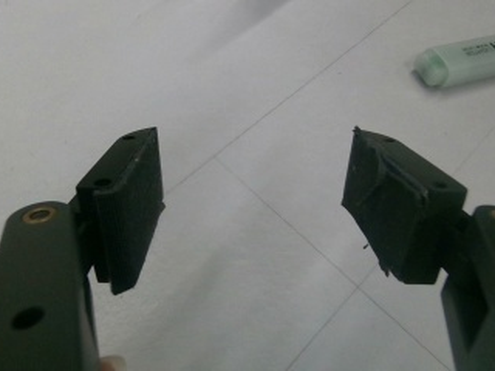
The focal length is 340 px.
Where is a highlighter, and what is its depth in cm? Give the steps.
Position in the image: (457, 64)
Endpoints: (485, 38), (493, 76)
Size in pixels = sqrt((493 - 485)**2 + (76 - 38)**2) = 39 px
Physical size ~ 2.2 cm
Distance from the camera = focal length * physical size / size in pixels = 340 * 2.2 / 39 = 19.2 cm
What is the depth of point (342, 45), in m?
0.213
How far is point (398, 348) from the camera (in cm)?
13.2
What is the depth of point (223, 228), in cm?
15.9
